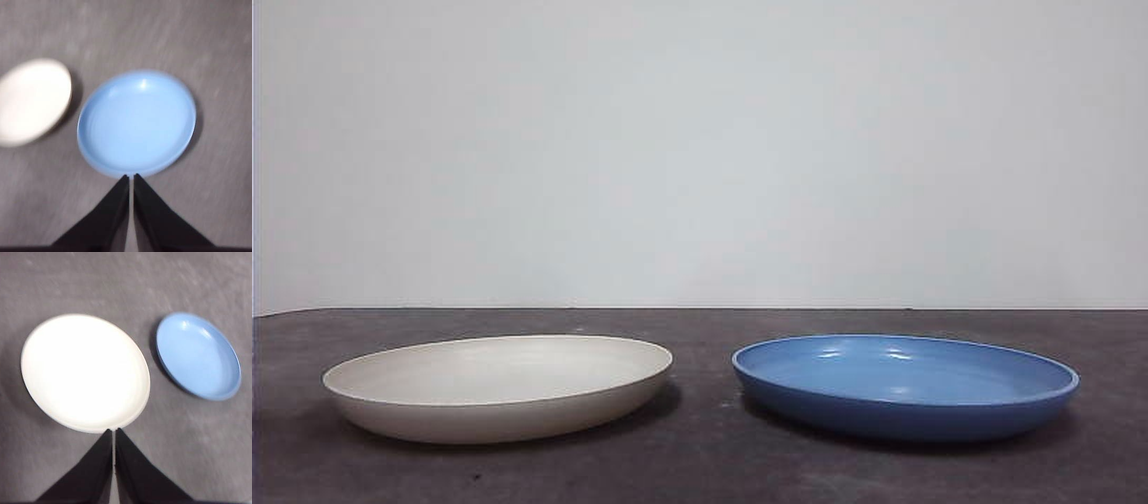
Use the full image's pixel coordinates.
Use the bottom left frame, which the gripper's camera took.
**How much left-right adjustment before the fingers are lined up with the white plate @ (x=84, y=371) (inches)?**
left by 1.9 inches

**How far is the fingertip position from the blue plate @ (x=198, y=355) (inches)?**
~16.9 inches

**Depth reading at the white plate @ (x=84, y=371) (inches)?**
~15.3 inches

